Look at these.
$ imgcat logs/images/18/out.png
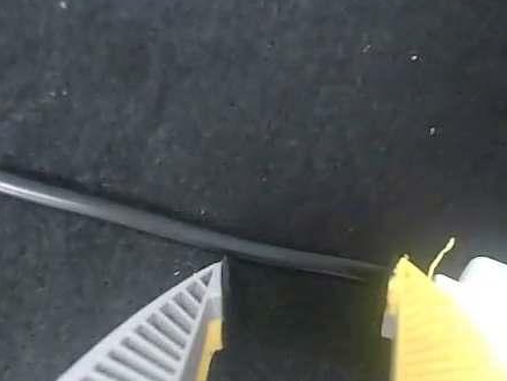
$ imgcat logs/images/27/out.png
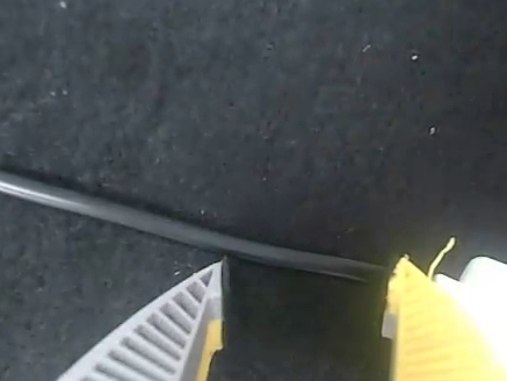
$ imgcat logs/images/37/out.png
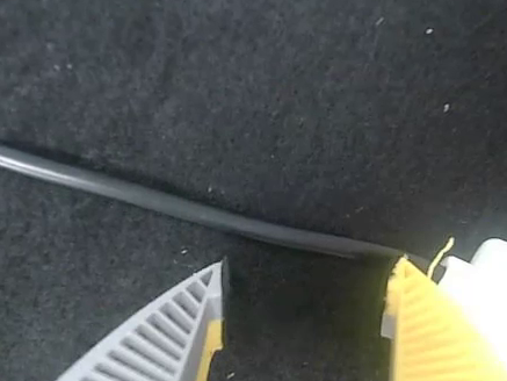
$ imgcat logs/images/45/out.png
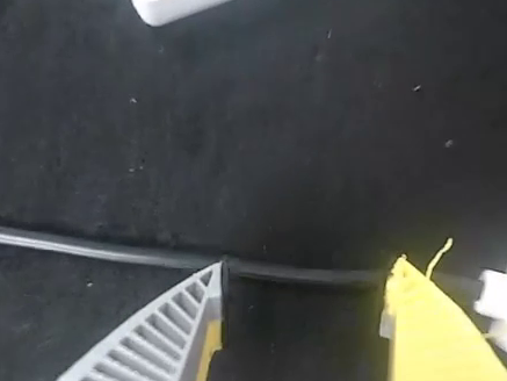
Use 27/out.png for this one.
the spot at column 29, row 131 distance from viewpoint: 11.8 cm.
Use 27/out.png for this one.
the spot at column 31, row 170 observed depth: 11.9 cm.
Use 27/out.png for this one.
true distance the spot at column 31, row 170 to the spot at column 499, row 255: 11.4 cm.
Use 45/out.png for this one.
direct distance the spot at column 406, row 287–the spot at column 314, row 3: 8.1 cm.
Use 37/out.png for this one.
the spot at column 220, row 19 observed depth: 11.3 cm.
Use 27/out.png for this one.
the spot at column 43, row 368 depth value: 12.9 cm.
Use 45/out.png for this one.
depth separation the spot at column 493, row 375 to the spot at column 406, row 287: 2.6 cm.
